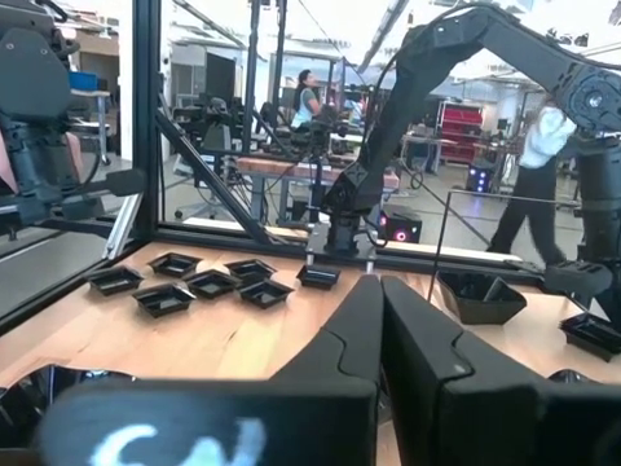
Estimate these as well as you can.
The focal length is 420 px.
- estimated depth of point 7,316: 47.4 cm
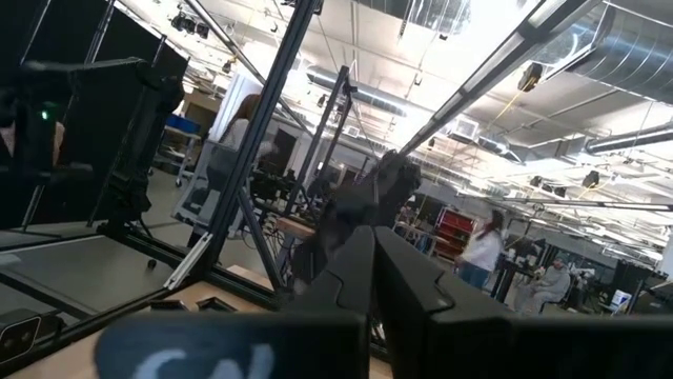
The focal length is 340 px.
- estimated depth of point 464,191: 447.6 cm
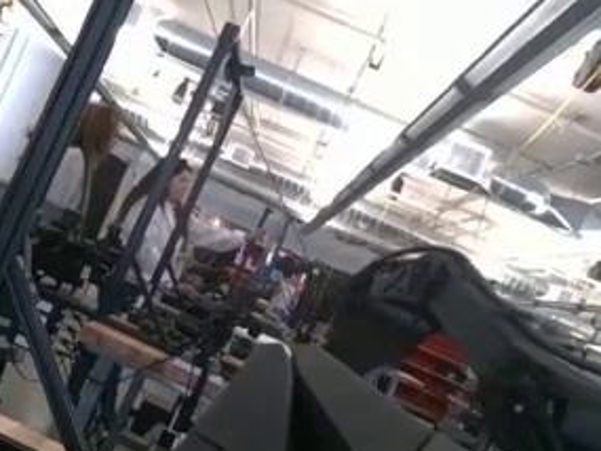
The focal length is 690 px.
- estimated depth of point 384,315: 62.9 cm
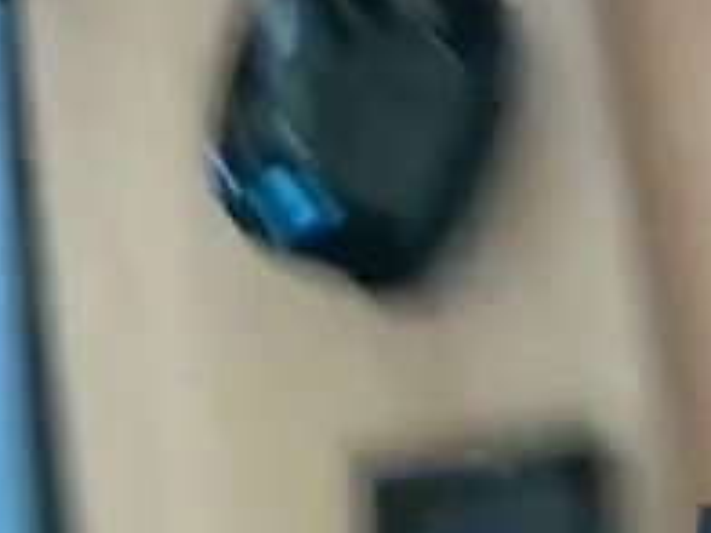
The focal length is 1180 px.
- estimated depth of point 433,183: 30.3 cm
